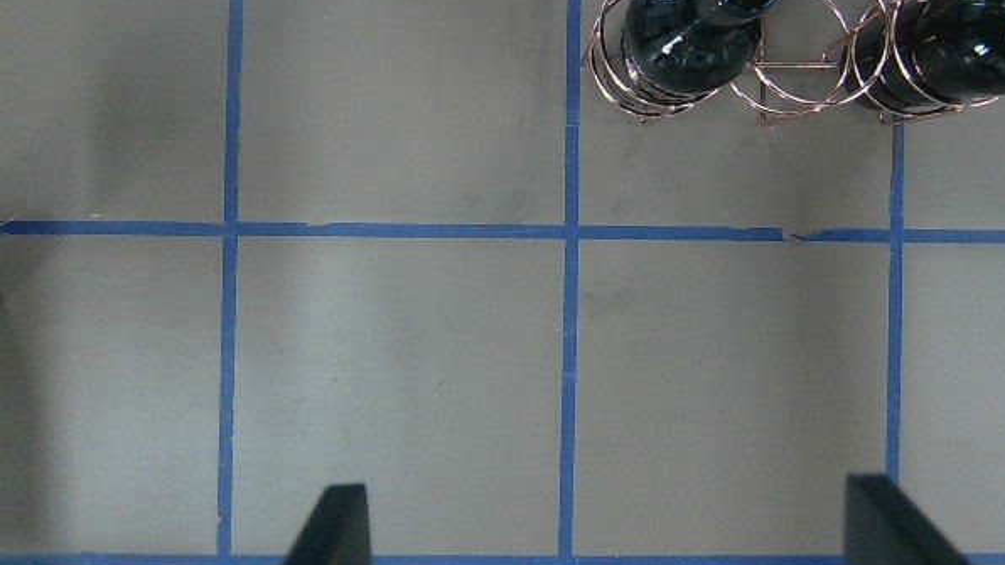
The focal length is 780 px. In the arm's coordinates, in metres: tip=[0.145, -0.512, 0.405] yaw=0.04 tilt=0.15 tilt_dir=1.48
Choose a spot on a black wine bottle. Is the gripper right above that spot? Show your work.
Black wine bottle: pixel (692, 31)
Where the gripper would land: (551, 320)
Offset right in the image ≈ 0.065 m
Offset up in the image ≈ 0.156 m
Image right, in the arm's axes = (cos(yaw), sin(yaw)) = (cos(0.04), sin(0.04)) = (0.999, 0.040)
Image up, in the arm's axes = (-sin(yaw), cos(yaw)) = (-0.040, 0.999)
Move = offset right × image right + offset up × image up = 0.065 × (0.999, 0.040) + 0.156 × (-0.040, 0.999) = (0.059, 0.158) m
Target = tip + move = (0.145, -0.512) + (0.059, 0.158) = (0.204, -0.354) m
Length of the move = √(0.059² + 0.158²) = 0.169 m
Lined up (within 0.02 m)? 0.169 ≥ 0.02, so no
